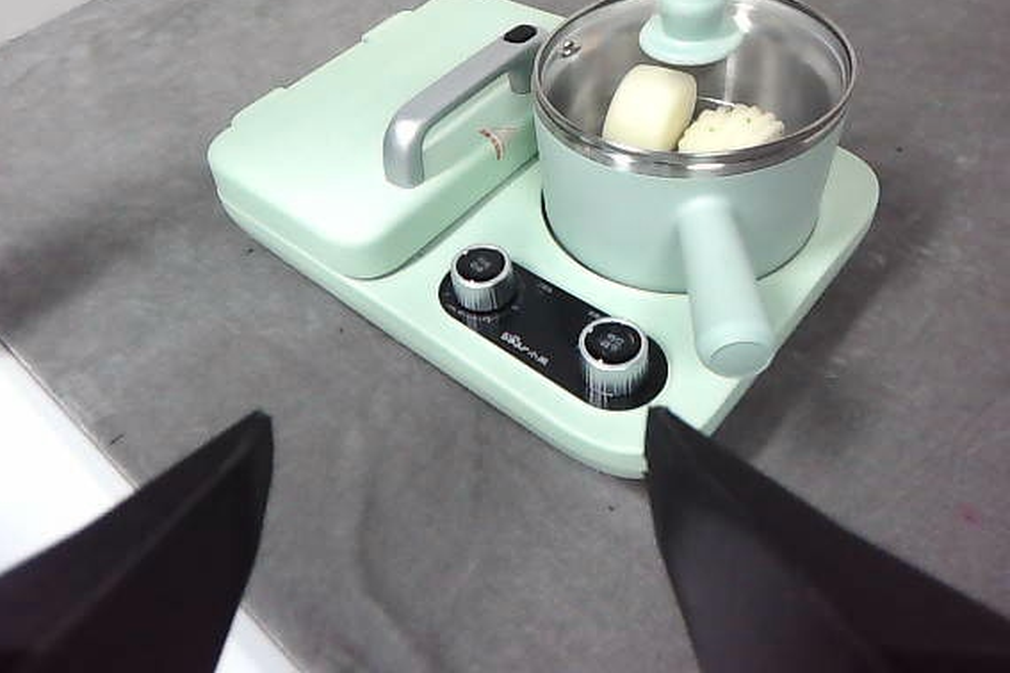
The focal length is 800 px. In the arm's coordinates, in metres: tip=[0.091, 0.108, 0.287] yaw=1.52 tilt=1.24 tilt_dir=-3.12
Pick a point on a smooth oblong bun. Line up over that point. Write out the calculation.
Smooth oblong bun: pixel (649, 105)
Going straight down, the gripper lands: below the image
Error right in the image ≈ 0.080 m
Error up in the image ≈ 0.299 m
Image right, in the arm's axes = (cos(yaw), sin(yaw)) = (cos(1.52), sin(1.52)) = (0.051, 0.999)
Image up, in the arm's axes = (-sin(yaw), cos(yaw)) = (-0.999, 0.051)
Move = error right × image right + error up × image up = 0.080 × (0.051, 0.999) + 0.299 × (-0.999, 0.051) = (-0.295, 0.095) m
New position = tip + move = (0.091, 0.108) + (-0.295, 0.095) = (-0.204, 0.203) m
Length of the move = √((-0.295)² + 0.095²) = 0.310 m
Lined up before the move (within 0.02 m)? 0.310 ≥ 0.02, so no
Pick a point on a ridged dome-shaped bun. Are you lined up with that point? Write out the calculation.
Ridged dome-shaped bun: pixel (733, 129)
Going straight down, the gripper lands: below the image
Error right in the image ≈ 0.117 m
Error up in the image ≈ 0.274 m
Image right, in the arm's axes = (cos(yaw), sin(yaw)) = (cos(1.52), sin(1.52)) = (0.051, 0.999)
Image up, in the arm's axes = (-sin(yaw), cos(yaw)) = (-0.999, 0.051)
Move = error right × image right + error up × image up = 0.117 × (0.051, 0.999) + 0.274 × (-0.999, 0.051) = (-0.268, 0.131) m
New position = tip + move = (0.091, 0.108) + (-0.268, 0.131) = (-0.177, 0.239) m
Length of the move = √((-0.268)² + 0.131²) = 0.298 m
Lined up (within 0.02 m)? 0.298 ≥ 0.02, so no
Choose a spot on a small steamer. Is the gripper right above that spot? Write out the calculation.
Small steamer: pixel (679, 186)
Going straight down, the gripper lands: below the image
Error right in the image ≈ 0.080 m
Error up in the image ≈ 0.222 m
Image right, in the arm's axes = (cos(yaw), sin(yaw)) = (cos(1.52), sin(1.52)) = (0.051, 0.999)
Image up, in the arm's axes = (-sin(yaw), cos(yaw)) = (-0.999, 0.051)
Move = error right × image right + error up × image up = 0.080 × (0.051, 0.999) + 0.222 × (-0.999, 0.051) = (-0.218, 0.091) m
New position = tip + move = (0.091, 0.108) + (-0.218, 0.091) = (-0.127, 0.199) m
Length of the move = √((-0.218)² + 0.091²) = 0.236 m
Lined up (within 0.02 m)? 0.236 ≥ 0.02, so no
